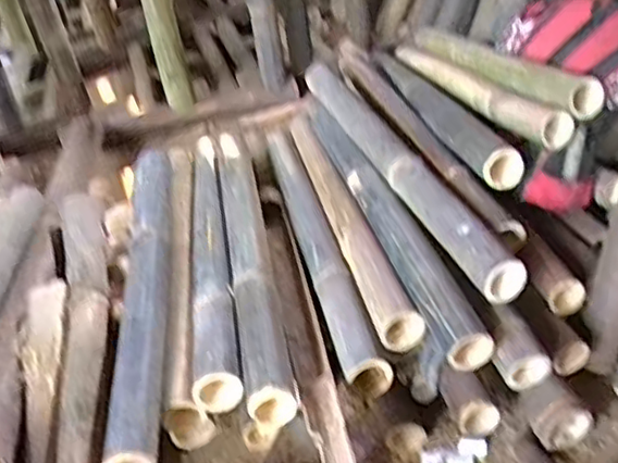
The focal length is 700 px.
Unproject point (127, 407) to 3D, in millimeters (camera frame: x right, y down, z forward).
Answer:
(-202, 197, 801)

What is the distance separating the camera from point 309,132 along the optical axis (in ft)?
4.231

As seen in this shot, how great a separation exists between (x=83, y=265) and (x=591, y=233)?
756mm

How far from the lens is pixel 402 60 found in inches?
56.34

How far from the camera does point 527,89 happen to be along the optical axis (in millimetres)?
1019

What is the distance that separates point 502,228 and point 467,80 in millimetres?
360

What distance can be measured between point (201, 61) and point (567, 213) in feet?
4.007

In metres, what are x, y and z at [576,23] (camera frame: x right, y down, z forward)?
(0.417, -0.326, 1.079)

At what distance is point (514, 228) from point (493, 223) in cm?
2.8

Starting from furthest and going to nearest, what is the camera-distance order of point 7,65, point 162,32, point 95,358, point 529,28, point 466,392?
1. point 7,65
2. point 162,32
3. point 529,28
4. point 95,358
5. point 466,392

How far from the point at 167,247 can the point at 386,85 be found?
1.643 ft

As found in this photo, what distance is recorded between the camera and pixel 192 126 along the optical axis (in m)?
1.754

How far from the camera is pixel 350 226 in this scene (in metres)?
1.024

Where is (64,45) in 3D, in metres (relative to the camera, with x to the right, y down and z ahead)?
(-0.561, -0.430, 1.670)

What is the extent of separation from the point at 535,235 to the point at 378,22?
126.2 centimetres

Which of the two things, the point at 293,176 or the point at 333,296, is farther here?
the point at 293,176

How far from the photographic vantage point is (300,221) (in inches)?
43.55

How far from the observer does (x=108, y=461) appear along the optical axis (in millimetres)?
761

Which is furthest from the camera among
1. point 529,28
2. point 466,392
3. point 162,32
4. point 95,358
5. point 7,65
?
point 7,65

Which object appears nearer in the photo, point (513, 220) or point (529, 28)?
point (513, 220)

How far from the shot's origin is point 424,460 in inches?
34.75

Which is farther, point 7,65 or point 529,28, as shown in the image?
point 7,65

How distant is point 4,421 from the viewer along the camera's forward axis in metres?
0.891
